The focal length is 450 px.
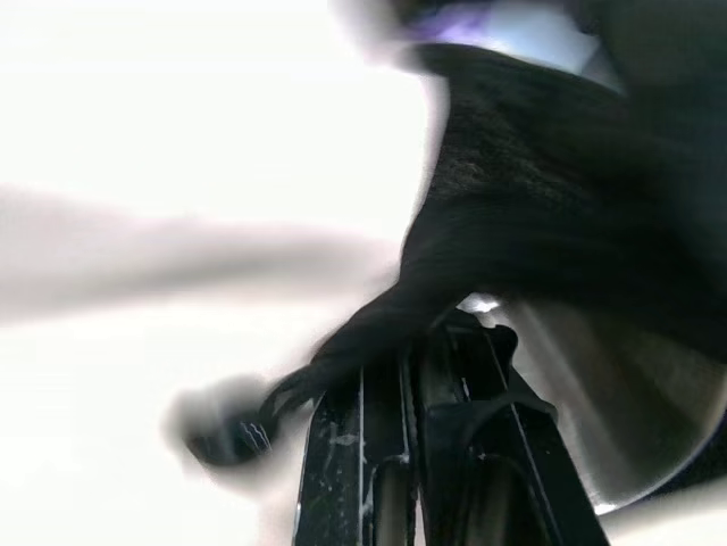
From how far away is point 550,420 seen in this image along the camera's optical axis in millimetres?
61

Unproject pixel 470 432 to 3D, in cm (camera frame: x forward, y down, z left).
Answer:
(6.1, 2.2, -1.5)

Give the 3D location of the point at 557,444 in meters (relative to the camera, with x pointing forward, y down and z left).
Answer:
(0.057, 0.022, -0.025)

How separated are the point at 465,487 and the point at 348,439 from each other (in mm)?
17

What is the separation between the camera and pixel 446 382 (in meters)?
0.069

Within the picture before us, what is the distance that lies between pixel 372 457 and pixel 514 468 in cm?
1.8

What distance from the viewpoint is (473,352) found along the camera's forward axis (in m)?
0.075

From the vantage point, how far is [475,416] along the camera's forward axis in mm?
62

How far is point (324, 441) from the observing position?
62 millimetres

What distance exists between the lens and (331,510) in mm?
54

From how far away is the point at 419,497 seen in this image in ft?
0.224

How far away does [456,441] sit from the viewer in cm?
6.1

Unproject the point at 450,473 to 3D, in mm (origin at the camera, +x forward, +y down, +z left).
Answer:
(61, 27, -13)

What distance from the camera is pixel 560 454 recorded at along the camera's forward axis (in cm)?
5.8
